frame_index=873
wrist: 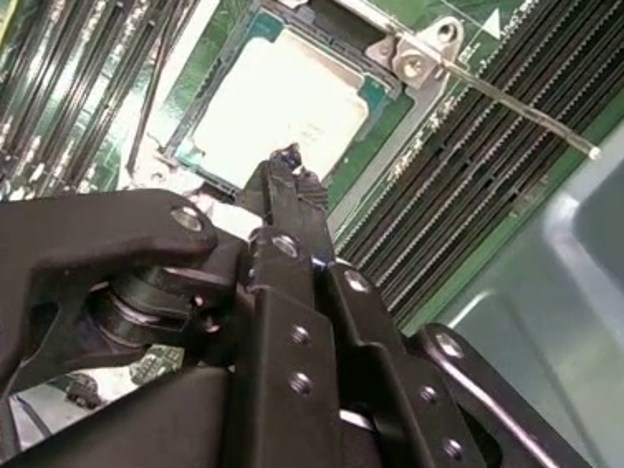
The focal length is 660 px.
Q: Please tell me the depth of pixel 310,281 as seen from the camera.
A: The depth of pixel 310,281 is 11.9 centimeters.
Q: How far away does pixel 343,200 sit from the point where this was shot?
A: Along the camera's viewing axis, pixel 343,200 is 21.9 centimeters out.
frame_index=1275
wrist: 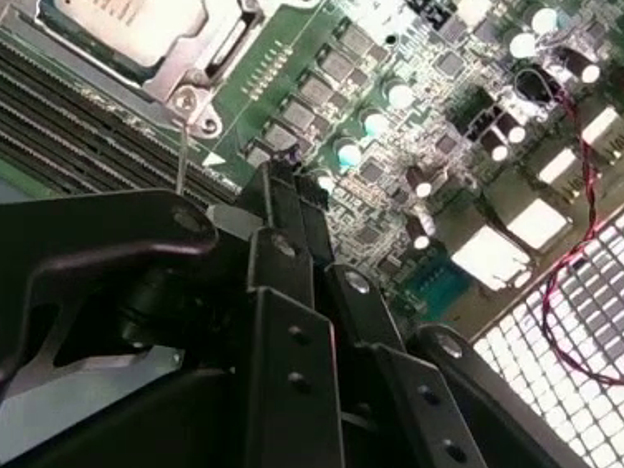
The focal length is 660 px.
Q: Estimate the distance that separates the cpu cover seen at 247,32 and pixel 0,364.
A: The 3D distance between the cpu cover seen at 247,32 and pixel 0,364 comes to 16.7 centimeters.
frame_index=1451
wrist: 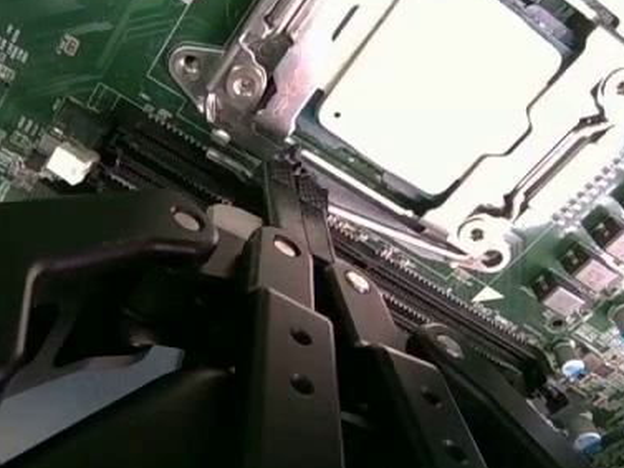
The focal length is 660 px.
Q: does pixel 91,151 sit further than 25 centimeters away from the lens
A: no
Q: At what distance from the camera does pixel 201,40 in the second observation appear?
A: The picture puts pixel 201,40 in the second observation at a depth of 20.9 centimeters.
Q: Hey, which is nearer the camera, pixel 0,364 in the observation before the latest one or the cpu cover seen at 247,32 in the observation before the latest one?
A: Of pixel 0,364 in the observation before the latest one and the cpu cover seen at 247,32 in the observation before the latest one, nearest the camera position is pixel 0,364 in the observation before the latest one.
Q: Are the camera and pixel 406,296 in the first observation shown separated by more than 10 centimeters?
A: yes
